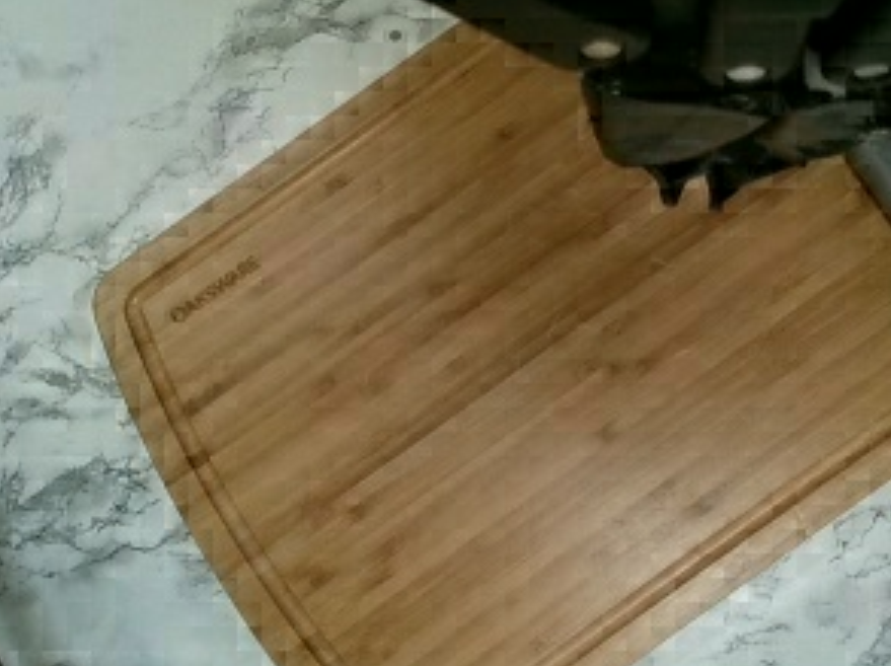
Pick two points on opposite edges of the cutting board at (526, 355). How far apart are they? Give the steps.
True span ≈ 32.0 cm
Endpoints: (220, 576), (775, 177)
Span in the image = √((775 - 220)² + (576 - 177)²) = 684 px
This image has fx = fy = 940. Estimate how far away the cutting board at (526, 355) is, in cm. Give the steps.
Distance = focal length · true span / span in the image = 940 · 32.0 / 684 = 44.0 cm
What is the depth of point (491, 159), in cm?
45.5
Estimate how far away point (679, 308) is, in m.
0.435
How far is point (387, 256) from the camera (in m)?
0.453
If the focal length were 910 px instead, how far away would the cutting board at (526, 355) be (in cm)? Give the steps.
Distance = focal length · true span / span in the image = 910 · 32.0 / 684 = 42.6 cm
